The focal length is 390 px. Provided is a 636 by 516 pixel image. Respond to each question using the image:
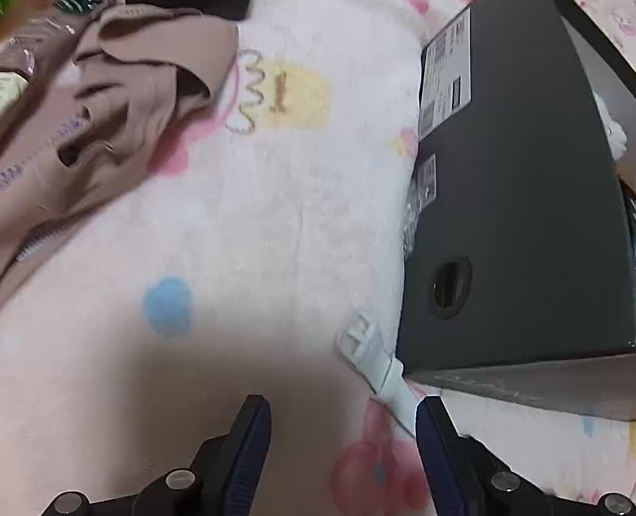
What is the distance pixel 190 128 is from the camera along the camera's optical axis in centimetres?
15.0

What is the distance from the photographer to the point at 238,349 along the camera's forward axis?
127mm

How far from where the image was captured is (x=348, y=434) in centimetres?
13.8

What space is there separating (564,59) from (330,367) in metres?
0.16

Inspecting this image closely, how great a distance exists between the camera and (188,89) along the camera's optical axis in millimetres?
145

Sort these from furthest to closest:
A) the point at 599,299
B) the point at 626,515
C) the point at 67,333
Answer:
the point at 67,333
the point at 599,299
the point at 626,515

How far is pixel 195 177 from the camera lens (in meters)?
0.14

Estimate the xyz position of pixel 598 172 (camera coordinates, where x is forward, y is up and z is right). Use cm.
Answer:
(9.6, 2.9, 8.5)

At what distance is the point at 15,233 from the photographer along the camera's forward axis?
101 millimetres

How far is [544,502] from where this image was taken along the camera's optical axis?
5.9 cm

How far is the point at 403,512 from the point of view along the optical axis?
14.1 centimetres

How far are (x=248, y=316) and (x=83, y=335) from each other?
57 millimetres

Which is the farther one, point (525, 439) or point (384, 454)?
point (525, 439)

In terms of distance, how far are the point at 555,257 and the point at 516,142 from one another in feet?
0.18

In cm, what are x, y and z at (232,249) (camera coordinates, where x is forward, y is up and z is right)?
(13.7, 0.3, -3.0)

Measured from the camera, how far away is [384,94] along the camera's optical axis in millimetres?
196

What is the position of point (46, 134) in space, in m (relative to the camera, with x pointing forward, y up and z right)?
(0.118, 0.050, -0.102)

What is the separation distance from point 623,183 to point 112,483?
15.11 inches

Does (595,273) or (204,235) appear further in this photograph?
(204,235)

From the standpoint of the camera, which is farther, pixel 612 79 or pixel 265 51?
pixel 612 79

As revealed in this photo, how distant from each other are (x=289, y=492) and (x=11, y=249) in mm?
128

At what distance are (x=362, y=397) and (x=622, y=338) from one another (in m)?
0.10

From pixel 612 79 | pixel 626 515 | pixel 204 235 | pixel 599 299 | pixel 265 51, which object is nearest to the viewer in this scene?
pixel 626 515
